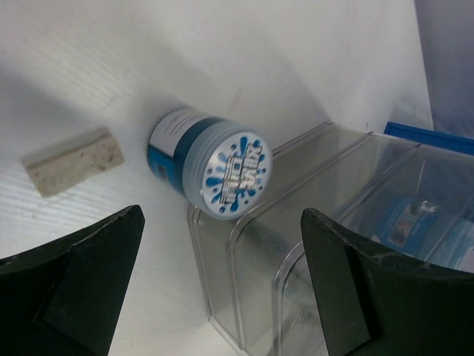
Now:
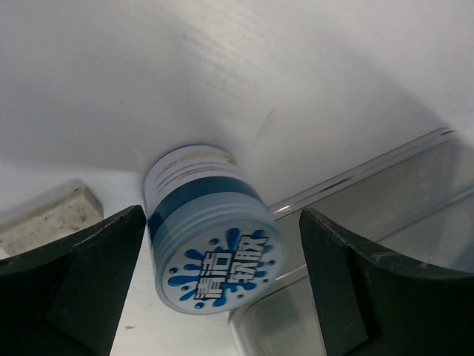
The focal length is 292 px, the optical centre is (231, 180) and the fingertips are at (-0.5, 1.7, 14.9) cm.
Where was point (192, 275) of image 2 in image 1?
[219, 177]
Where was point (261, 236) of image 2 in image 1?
[258, 145]
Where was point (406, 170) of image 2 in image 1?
[313, 147]
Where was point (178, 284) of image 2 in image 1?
[211, 185]
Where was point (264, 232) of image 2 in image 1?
[259, 142]
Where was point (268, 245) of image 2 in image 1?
[262, 154]
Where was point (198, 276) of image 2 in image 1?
[223, 179]
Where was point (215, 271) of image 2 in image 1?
[233, 175]
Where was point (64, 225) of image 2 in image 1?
[94, 163]
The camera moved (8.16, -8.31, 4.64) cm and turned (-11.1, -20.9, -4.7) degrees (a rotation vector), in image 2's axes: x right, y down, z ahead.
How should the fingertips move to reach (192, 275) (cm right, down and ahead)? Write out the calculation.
In image 1: (219, 177)
Lens distortion: small
With the camera's turn undone = (219, 177) rotated by (11.1, 20.9, 4.7) degrees = (333, 121)
Disparity in y = 121 − 275 = -154 px
Pixels from centre = 121 − 180 = -59 px
Depth = (focal length × move down − pixels from centre × move ahead) ÷ disparity = (292 × (-8.31) − (-59) × 4.64) ÷ (-154) = (-2426.52 − (-273.76)) ÷ (-154) = -2152.76 ÷ (-154) = 14.0 cm
Right of the camera = (x − centre x) × depth ÷ focal length = (192 − 231) × 14.0 ÷ 292 = -1.9 cm
Down from the camera = (y − centre y) × depth ÷ focal length = (275 − 180) × 14.0 ÷ 292 = 4.6 cm
Offset = (right, down, depth) − fingertips = (-1.9, 4.6, 14.0) − (-0.5, 1.7, 14.9) = (-1.4, 2.9, -0.9) cm
Would closing now pinch that exact spot? maybe
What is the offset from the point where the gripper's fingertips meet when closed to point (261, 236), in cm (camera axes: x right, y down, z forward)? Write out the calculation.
In image 1: (258, 145)
Lens distortion: small
With the camera's turn undone = (258, 145) rotated by (11.1, 20.9, 4.7) degrees = (385, 85)
Disparity in y = 85 − 236 = -151 px
Pixels from centre = 85 − 180 = -95 px
Depth = (focal length × move down − pixels from centre × move ahead) ÷ disparity = (292 × (-8.31) − (-95) × 4.64) ÷ (-151) = (-2426.52 − (-440.8)) ÷ (-151) = -1985.72 ÷ (-151) = 13.2 cm
Right of the camera = (x − centre x) × depth ÷ focal length = (261 − 231) × 13.2 ÷ 292 = 1.4 cm
Down from the camera = (y − centre y) × depth ÷ focal length = (236 − 180) × 13.2 ÷ 292 = 2.5 cm
Offset = (right, down, depth) − fingertips = (1.4, 2.5, 13.2) − (-0.5, 1.7, 14.9) = (1.9, 0.8, -1.7) cm
Would closing now pinch that exact spot? yes
